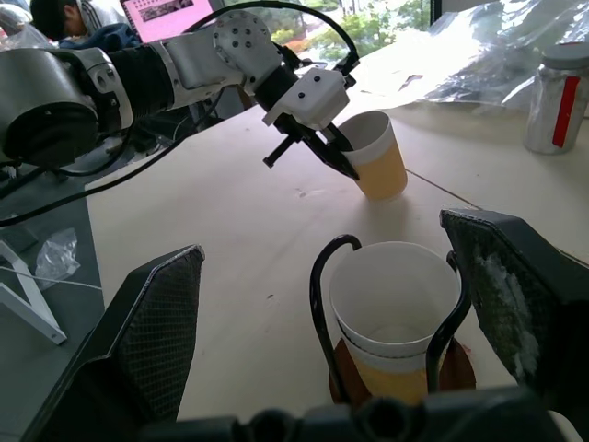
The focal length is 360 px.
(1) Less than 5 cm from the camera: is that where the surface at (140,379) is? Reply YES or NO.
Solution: NO
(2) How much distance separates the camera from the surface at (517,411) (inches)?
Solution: around 2 in
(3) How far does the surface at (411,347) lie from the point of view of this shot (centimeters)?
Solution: around 18 cm
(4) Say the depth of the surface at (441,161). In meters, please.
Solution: around 0.48 m
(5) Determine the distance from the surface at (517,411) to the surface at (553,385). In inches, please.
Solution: around 1 in
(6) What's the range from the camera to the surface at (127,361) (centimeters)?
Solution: around 6 cm
